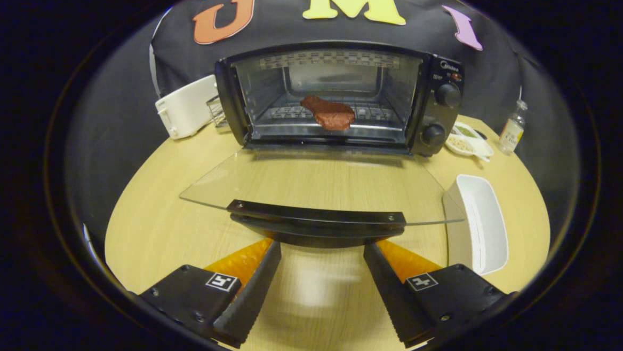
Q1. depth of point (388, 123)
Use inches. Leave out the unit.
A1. 10.6

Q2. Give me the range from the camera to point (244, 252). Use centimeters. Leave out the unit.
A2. 11.2

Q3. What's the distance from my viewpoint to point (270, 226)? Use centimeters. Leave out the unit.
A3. 11.1

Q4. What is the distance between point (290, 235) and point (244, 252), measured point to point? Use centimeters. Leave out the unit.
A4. 4.3

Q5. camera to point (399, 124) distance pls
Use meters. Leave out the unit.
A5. 0.248

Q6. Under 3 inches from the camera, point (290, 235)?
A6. No.

